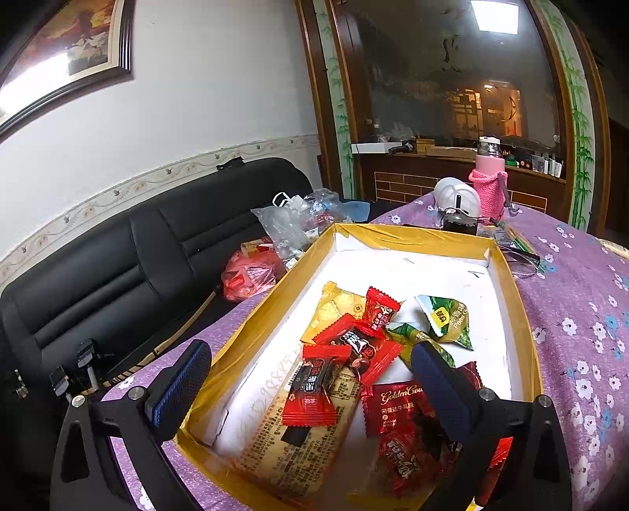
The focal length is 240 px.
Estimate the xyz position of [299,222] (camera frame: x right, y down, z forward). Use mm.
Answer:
(-50, -214, 1046)

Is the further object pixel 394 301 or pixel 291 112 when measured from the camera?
pixel 291 112

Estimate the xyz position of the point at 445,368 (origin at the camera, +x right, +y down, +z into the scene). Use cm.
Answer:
(5.5, 4.0, 8.2)

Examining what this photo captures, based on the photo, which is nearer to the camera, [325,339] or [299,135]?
[325,339]

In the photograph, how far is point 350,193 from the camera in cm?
163.1

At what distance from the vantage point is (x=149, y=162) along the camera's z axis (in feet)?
2.99

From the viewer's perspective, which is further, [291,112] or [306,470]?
[291,112]

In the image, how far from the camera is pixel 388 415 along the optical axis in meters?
0.12

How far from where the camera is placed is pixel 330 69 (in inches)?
46.82

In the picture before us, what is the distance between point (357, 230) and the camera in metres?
0.33

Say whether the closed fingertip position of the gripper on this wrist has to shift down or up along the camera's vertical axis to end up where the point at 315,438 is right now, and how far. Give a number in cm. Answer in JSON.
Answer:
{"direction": "down", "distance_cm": 6.8}

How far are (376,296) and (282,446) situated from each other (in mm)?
130

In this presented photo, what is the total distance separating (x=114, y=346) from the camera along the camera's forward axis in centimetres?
64.6

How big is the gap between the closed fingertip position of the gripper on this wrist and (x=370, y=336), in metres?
0.06

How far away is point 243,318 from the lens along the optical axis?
0.838ft

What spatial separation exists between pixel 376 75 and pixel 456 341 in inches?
63.33

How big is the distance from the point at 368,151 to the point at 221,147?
82.8 centimetres

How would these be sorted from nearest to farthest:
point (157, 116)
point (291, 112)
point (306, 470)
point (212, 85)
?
point (306, 470) → point (157, 116) → point (212, 85) → point (291, 112)

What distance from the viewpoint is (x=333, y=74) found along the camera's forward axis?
1.20 meters

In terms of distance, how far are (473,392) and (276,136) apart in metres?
1.68

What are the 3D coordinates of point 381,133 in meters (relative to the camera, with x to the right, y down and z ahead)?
(0.452, -0.881, 1.314)

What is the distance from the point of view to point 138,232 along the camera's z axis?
77.2cm

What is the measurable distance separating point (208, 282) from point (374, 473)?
95.1cm

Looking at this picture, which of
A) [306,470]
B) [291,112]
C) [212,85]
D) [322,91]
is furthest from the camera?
[291,112]

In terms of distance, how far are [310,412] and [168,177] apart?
1.26m

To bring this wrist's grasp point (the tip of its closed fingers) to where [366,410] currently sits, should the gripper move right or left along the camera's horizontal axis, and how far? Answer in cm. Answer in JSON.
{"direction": "right", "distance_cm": 3.5}

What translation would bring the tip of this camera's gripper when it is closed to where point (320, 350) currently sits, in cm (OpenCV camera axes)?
(0.7, 2.3, 3.7)
